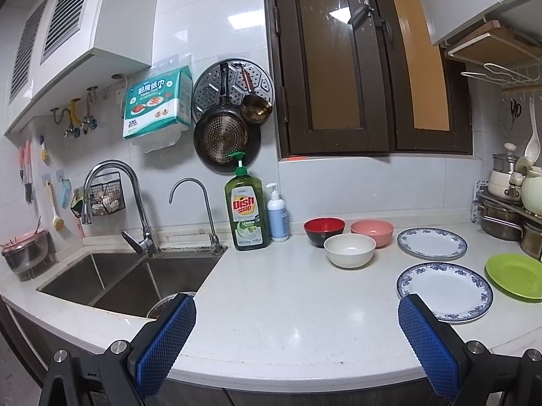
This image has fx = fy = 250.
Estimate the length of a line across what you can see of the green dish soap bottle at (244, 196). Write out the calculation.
Actual size ~ 29.0 cm
Opposite edges: (238, 152), (253, 249)
Size in the image = sqrt((253 - 238)**2 + (249 - 152)**2) = 98 px
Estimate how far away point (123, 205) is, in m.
0.82
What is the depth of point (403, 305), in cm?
10.6
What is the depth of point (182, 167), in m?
0.77
